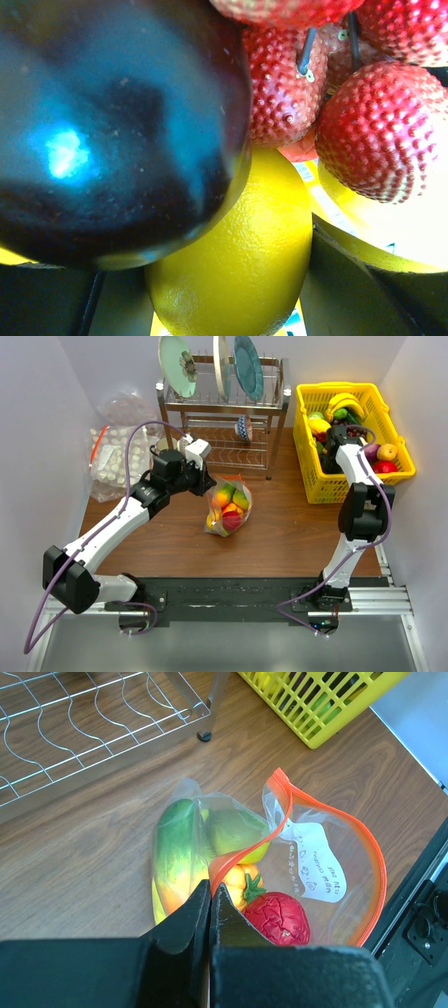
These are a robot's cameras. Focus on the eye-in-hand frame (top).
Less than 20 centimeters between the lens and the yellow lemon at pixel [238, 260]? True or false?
True.
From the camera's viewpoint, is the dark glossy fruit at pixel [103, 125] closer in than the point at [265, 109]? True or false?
True.
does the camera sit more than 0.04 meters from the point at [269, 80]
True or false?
True.
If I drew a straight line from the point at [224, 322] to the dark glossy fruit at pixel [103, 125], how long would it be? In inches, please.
They're about 2.8 inches apart.
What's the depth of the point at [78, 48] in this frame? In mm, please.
Looks like 41 millimeters.
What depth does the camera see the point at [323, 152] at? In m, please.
It's roughly 0.080 meters from the lens.
